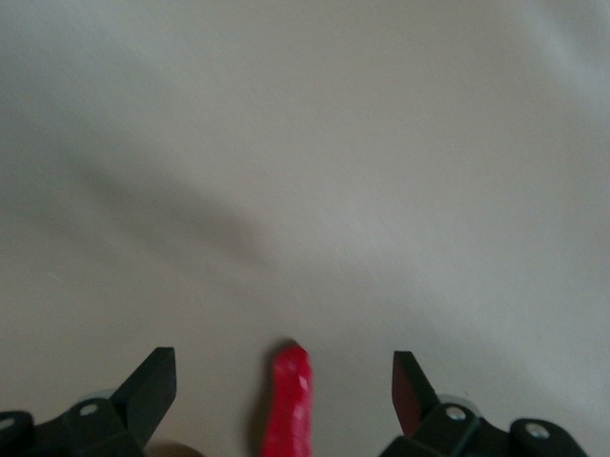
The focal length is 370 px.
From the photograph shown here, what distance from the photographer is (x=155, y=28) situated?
22.5 cm

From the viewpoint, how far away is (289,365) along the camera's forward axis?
0.263 m

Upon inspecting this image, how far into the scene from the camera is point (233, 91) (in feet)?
0.787

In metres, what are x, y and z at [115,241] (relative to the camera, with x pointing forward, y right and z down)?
(0.243, -0.127, 0.006)

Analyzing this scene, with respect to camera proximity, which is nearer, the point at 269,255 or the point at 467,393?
the point at 269,255

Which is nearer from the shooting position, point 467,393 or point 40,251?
point 40,251

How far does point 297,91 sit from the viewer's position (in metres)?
0.247

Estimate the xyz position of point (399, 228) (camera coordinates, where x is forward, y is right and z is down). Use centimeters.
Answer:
(27.8, 6.9, -0.3)

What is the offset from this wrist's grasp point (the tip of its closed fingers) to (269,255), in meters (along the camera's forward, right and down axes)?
(0.100, -0.017, -0.046)

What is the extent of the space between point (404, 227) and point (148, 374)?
0.206m

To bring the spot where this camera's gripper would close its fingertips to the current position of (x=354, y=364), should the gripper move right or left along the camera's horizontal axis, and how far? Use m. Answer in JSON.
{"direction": "right", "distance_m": 0.047}

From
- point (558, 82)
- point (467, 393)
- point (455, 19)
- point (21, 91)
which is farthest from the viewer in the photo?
point (467, 393)

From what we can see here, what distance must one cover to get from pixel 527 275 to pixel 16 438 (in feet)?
1.097

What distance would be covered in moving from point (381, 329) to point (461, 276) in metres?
0.077

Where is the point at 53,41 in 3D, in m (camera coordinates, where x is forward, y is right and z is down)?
(0.216, -0.150, -0.113)

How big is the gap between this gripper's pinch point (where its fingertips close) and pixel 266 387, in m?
0.133

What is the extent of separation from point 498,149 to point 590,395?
254mm

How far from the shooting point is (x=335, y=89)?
9.89 inches

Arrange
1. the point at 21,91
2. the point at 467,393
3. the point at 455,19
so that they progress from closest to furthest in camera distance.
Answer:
the point at 21,91
the point at 455,19
the point at 467,393

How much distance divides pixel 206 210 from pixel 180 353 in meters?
0.106

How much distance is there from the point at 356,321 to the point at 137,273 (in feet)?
0.535

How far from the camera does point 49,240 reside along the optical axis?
0.235 metres

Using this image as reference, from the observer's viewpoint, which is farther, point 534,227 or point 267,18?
point 534,227

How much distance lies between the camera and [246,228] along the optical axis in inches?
10.14

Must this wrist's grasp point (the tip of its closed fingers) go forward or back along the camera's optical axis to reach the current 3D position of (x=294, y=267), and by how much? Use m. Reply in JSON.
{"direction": "forward", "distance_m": 0.105}

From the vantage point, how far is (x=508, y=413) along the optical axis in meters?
0.330

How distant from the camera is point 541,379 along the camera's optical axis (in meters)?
0.330
